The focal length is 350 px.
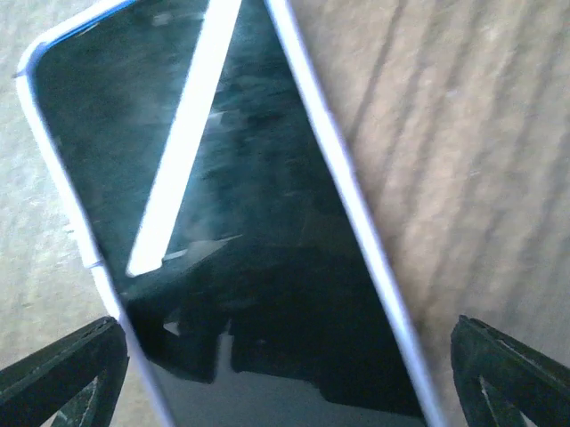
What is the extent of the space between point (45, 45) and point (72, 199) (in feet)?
0.137

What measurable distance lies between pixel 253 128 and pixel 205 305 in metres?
0.049

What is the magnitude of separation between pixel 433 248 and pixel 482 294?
0.064 feet

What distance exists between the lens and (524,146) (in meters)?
0.095

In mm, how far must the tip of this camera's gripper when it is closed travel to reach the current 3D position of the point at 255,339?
9

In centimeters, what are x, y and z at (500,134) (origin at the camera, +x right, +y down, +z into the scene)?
(6.0, -2.2, 9.6)

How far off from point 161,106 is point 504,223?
100 mm

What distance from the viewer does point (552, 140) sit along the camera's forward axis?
0.310ft

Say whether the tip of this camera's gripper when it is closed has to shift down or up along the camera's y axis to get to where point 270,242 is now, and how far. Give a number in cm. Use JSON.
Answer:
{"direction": "up", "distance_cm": 2.7}

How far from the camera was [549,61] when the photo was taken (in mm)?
93

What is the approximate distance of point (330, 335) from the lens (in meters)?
0.092

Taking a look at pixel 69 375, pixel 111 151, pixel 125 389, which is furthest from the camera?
pixel 125 389

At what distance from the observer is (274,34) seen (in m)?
0.086

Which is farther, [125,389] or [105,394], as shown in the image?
[125,389]

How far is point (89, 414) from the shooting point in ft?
0.263

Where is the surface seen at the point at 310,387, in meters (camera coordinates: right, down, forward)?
(0.007, 0.048, 0.095)

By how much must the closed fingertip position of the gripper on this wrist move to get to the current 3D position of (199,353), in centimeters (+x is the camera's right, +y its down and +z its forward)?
(-2.5, 0.5, 0.1)

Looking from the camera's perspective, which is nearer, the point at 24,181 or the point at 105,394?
the point at 105,394

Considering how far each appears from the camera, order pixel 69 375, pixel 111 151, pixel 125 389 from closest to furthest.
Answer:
pixel 69 375 < pixel 111 151 < pixel 125 389

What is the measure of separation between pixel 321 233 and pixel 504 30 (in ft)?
0.243

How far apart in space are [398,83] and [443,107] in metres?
0.014

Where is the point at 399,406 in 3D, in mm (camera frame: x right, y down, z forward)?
(31, 52, 92)

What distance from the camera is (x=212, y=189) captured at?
0.300ft

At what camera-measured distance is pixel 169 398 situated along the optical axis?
9.9 cm

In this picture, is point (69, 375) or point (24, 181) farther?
point (24, 181)

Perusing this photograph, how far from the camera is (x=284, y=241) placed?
0.091 metres

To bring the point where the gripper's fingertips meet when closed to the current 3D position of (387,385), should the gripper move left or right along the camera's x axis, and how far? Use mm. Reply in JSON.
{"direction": "right", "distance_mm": 26}
